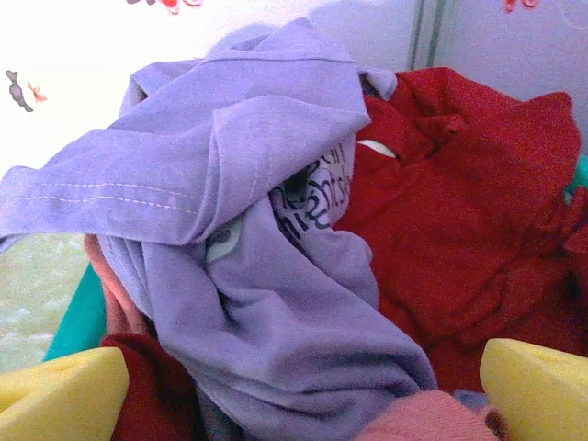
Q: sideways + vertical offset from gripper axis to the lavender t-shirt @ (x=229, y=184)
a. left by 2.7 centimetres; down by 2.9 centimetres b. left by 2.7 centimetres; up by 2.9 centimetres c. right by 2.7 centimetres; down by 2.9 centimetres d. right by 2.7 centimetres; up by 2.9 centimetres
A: b
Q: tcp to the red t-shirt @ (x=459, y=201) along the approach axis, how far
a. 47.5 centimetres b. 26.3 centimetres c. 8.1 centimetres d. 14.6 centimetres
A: d
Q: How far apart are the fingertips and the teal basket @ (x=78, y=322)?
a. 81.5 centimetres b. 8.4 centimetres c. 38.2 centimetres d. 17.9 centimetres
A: b
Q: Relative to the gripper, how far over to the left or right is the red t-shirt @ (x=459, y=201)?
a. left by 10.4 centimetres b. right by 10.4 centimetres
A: b
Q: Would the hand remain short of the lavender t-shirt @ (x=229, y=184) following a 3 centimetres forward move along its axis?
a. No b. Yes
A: b
